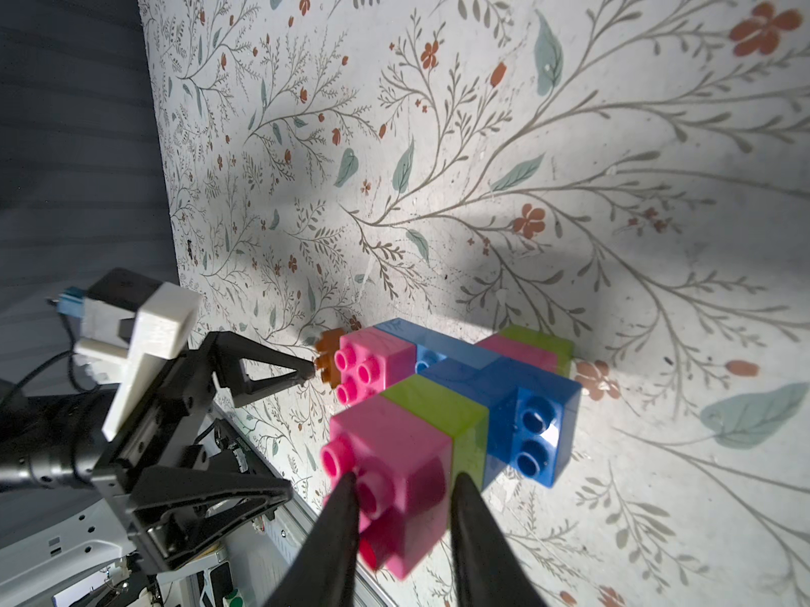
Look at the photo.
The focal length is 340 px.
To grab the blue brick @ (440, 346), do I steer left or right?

right

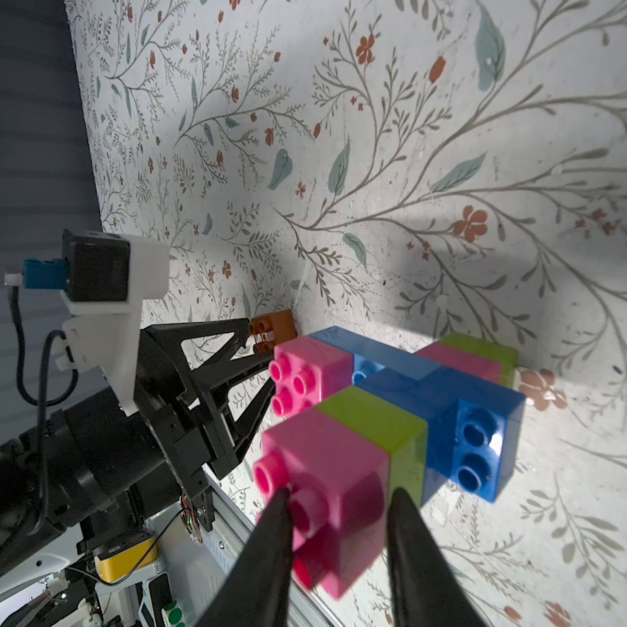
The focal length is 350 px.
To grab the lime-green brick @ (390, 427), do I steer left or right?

right

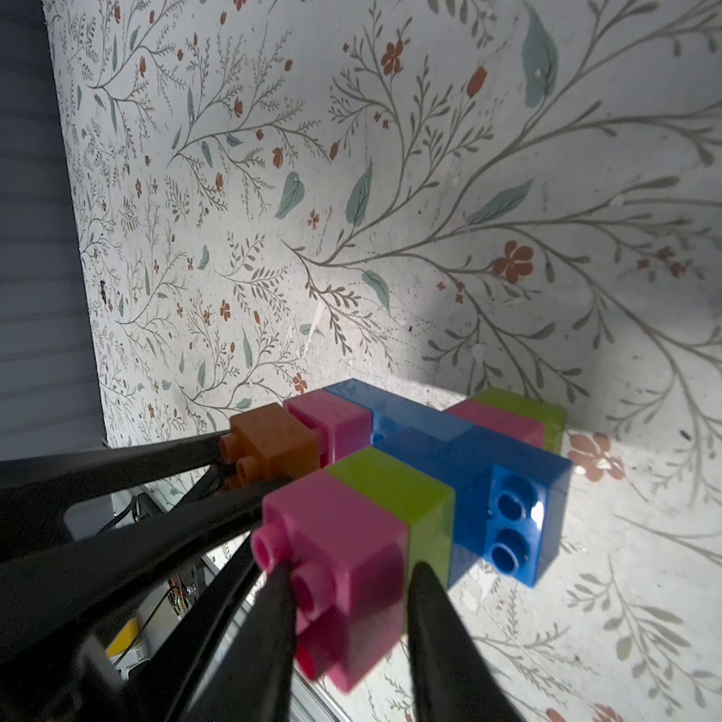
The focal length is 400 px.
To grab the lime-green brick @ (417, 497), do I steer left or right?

right

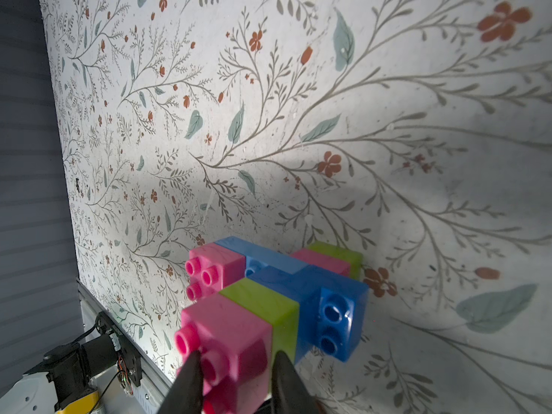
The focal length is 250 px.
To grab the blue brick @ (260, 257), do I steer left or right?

right

